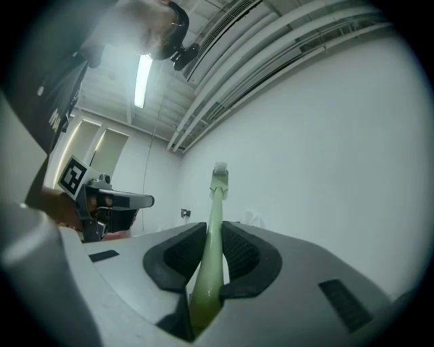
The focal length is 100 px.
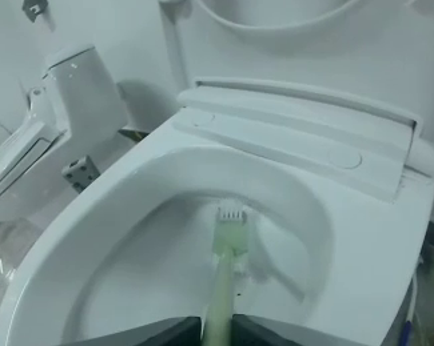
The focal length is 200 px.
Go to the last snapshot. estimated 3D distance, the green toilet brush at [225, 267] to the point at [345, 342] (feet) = 0.3
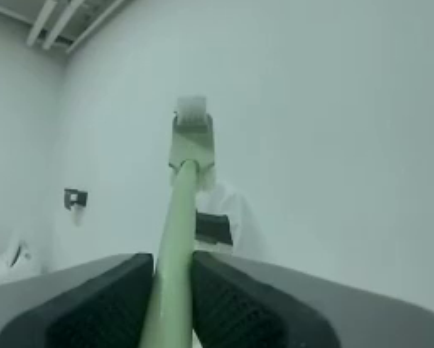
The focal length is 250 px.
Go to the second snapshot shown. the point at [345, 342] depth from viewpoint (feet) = 0.2
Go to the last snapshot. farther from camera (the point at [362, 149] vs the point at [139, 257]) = point at [362, 149]
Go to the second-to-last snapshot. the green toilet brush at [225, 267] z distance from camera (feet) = 0.5
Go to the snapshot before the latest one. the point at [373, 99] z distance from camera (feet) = 0.6
